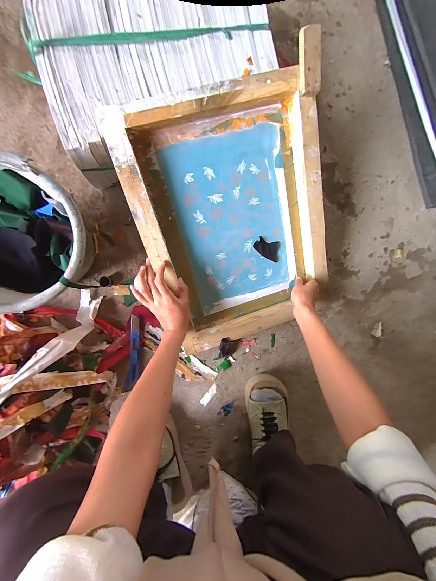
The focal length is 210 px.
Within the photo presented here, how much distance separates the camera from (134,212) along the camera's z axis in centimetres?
37.0

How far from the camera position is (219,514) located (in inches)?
12.51

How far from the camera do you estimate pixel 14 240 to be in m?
0.376

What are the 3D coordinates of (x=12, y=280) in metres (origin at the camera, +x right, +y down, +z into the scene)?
(-0.383, -0.019, 0.391)

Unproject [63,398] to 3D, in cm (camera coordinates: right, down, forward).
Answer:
(-28.9, 20.4, 39.2)

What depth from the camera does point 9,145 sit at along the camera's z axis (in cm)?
46.0

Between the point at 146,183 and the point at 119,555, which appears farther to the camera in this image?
the point at 146,183

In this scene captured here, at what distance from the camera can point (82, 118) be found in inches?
13.82

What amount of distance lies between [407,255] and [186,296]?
2.039 feet

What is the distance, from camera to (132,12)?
1.198 ft

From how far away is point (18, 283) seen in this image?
0.392 meters

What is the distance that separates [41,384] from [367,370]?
0.746m

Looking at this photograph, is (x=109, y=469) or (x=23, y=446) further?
(x=23, y=446)

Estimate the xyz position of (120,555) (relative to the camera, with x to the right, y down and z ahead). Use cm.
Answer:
(-7.3, 20.0, 15.8)

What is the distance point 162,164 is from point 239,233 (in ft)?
0.648

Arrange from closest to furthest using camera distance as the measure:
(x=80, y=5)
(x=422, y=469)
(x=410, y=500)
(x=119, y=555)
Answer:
(x=119, y=555)
(x=410, y=500)
(x=422, y=469)
(x=80, y=5)

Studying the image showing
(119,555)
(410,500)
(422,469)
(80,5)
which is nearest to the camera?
(119,555)

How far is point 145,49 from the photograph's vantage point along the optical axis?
369 mm

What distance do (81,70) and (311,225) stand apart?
0.497 metres

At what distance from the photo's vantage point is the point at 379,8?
0.567 m

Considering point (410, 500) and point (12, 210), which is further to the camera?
point (12, 210)

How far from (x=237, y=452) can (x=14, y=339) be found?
0.557 meters

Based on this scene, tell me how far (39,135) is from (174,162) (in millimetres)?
353
